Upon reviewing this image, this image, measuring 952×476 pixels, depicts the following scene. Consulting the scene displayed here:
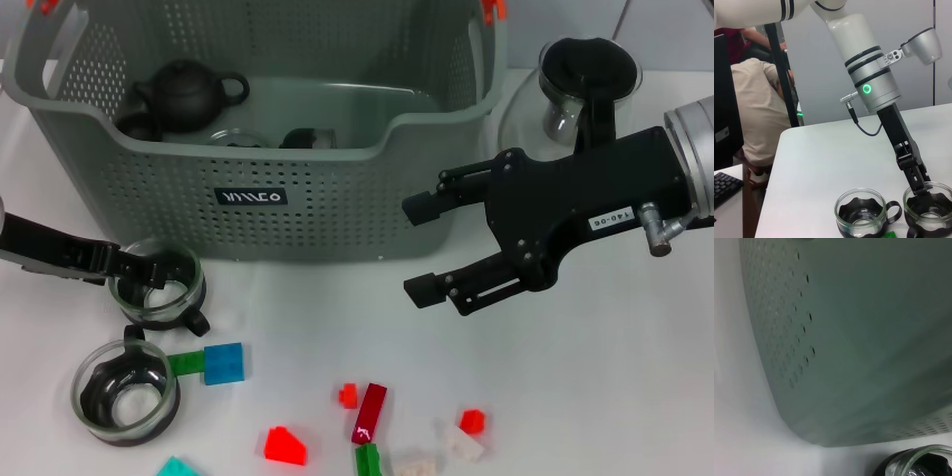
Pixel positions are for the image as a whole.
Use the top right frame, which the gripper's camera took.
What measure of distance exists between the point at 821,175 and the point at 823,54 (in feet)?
1.201

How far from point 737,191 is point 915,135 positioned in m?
0.549

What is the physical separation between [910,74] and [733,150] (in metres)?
0.564

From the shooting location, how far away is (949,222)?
0.397 metres

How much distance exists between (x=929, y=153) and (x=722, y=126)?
22.34 inches

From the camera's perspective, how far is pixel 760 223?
0.493m

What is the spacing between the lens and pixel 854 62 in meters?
0.417

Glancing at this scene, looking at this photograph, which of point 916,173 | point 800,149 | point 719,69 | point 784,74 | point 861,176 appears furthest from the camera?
point 784,74

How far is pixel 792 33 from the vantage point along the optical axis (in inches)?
30.96

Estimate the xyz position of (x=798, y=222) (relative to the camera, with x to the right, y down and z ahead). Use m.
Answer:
(-0.055, 0.166, 0.481)

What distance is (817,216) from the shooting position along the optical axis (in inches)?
19.19

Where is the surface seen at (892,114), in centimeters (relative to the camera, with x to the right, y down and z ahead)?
(8.4, -0.6, 42.0)

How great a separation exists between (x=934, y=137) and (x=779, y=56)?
683mm

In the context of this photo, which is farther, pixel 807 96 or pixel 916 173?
pixel 807 96

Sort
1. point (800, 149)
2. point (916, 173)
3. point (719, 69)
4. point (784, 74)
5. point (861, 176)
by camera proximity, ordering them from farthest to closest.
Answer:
point (784, 74) > point (719, 69) > point (800, 149) > point (861, 176) > point (916, 173)

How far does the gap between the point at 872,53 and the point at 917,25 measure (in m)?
0.411

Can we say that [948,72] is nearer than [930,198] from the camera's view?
No

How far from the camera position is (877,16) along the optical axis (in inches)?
29.84

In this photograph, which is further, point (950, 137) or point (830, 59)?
point (830, 59)

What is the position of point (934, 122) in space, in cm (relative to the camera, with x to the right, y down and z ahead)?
(23.1, 0.7, 68.2)

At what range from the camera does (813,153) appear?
65.2cm

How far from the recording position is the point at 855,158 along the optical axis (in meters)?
0.608

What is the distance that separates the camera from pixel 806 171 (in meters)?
0.598
